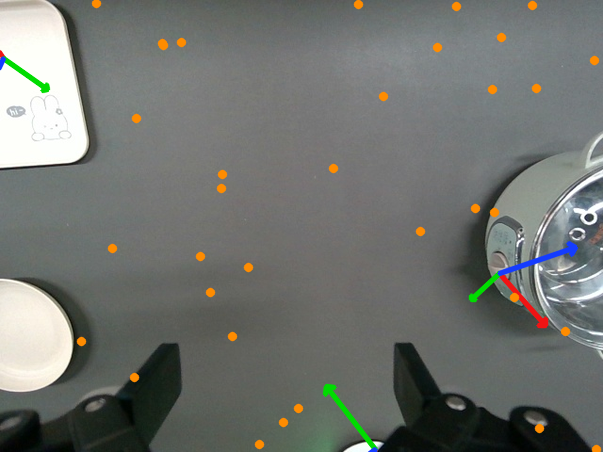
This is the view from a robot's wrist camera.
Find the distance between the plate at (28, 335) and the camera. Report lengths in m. 0.605m, roughly.
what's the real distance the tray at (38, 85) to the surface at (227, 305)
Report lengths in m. I'd say 0.430m.
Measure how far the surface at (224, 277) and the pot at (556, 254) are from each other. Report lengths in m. Around 0.492m, point to point.
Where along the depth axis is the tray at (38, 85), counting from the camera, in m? Somewhere near 0.523m.
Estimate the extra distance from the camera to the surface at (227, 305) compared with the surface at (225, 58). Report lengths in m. Close to 0.081m.
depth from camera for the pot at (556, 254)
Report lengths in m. That's 0.511m.
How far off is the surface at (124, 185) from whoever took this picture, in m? Depth: 0.556m.
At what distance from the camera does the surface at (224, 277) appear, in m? About 0.585m.
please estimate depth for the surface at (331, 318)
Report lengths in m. Approximately 0.598m.
